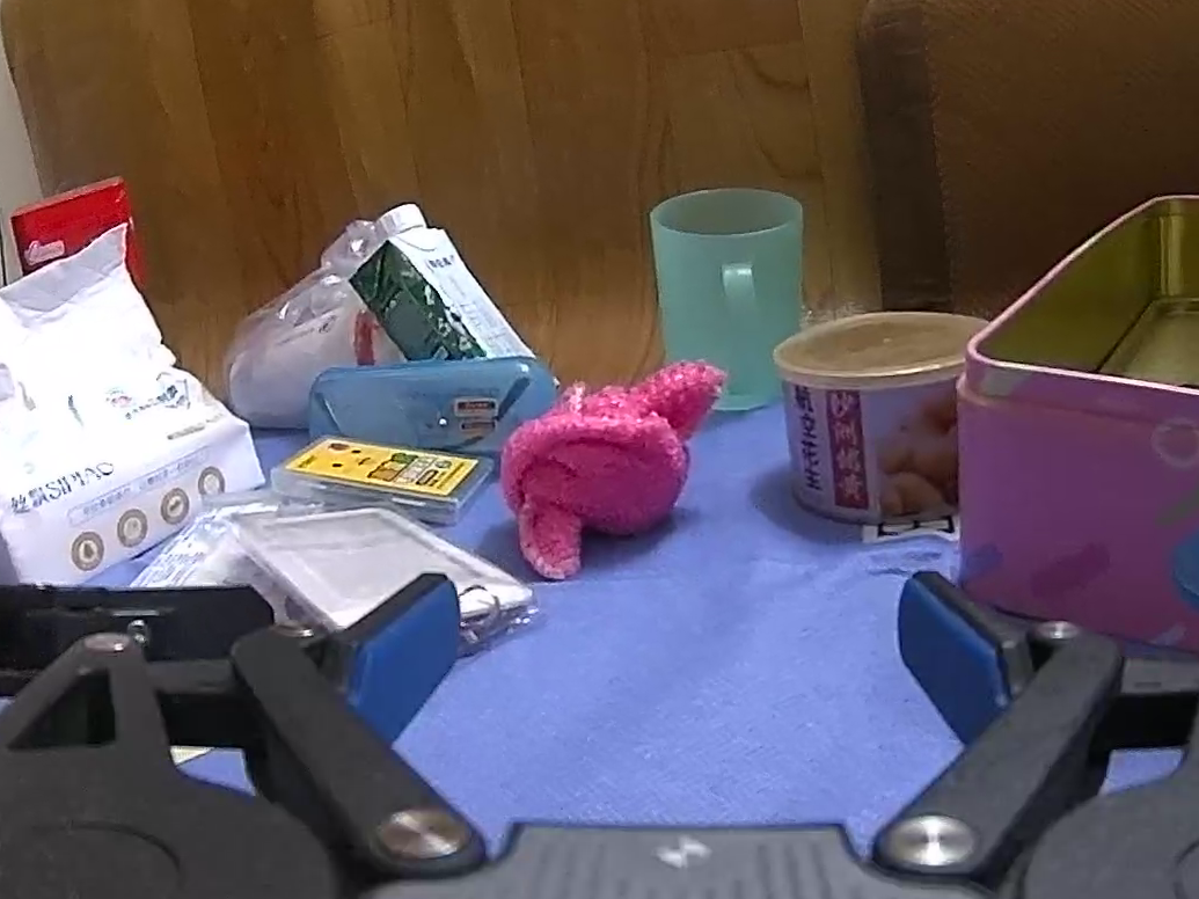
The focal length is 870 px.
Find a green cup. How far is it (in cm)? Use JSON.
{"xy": [728, 251], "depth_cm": 41.2}
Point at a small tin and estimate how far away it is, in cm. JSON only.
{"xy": [869, 387], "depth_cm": 27.8}
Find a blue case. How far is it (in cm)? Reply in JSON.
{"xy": [438, 403], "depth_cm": 40.3}
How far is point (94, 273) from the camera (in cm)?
36.5
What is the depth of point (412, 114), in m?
0.552
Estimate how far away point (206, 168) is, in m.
0.596
